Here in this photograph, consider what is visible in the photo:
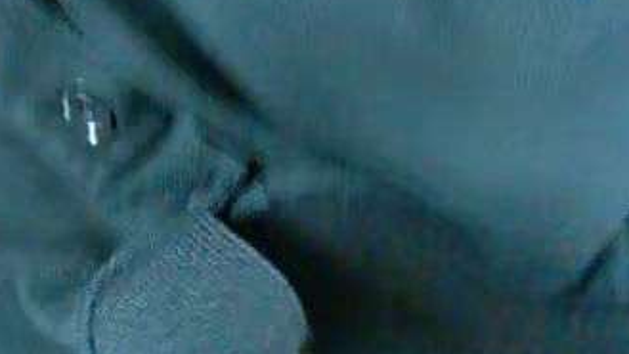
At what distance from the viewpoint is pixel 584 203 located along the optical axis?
13.7 centimetres

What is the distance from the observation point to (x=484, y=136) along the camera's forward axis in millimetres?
133

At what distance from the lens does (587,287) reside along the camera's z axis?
0.146 metres

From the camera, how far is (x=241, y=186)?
0.146 meters

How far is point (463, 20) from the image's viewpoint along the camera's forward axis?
0.412ft

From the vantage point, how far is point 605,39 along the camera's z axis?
0.126 meters

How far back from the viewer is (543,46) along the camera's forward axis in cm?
12.5
